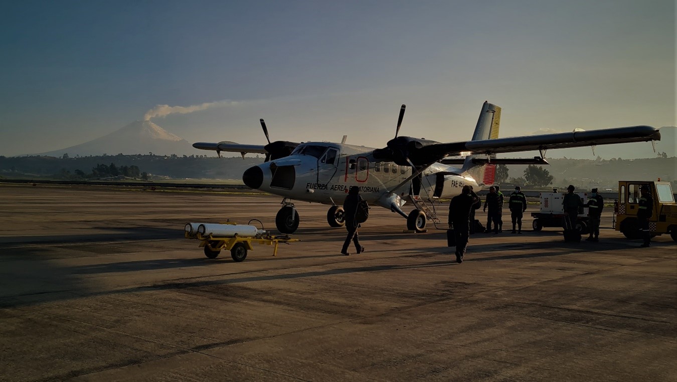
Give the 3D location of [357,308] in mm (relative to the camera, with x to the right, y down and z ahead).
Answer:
(285, 1776, 8234)

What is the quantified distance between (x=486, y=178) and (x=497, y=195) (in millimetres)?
7712

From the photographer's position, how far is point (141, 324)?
22.5 feet

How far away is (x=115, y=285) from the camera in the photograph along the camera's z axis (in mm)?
9430

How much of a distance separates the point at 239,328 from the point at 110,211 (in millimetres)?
25060

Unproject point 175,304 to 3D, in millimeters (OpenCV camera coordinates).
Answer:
(-2423, 1683, 8078)

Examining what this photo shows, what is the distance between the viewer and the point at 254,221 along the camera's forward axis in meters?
24.1

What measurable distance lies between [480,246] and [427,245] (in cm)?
175

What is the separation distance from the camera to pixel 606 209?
5247 centimetres

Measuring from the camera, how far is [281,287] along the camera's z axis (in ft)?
31.9

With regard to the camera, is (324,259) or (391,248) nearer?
(324,259)

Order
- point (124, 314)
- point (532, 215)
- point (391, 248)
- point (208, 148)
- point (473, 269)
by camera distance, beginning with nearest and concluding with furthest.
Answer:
point (124, 314)
point (473, 269)
point (391, 248)
point (532, 215)
point (208, 148)

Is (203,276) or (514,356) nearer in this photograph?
(514,356)

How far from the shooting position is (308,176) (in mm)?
20125

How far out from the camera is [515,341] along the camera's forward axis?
6539mm

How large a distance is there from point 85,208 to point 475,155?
22057 mm

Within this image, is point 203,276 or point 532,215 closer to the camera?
point 203,276

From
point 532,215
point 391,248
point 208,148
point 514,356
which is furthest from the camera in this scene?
point 208,148

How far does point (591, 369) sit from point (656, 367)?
0.73m

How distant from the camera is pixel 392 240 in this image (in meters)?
19.3

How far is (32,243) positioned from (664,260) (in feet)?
57.0

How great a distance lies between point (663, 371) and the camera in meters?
5.47

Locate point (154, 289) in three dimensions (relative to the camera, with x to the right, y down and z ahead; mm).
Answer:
(-3099, 1661, 9148)
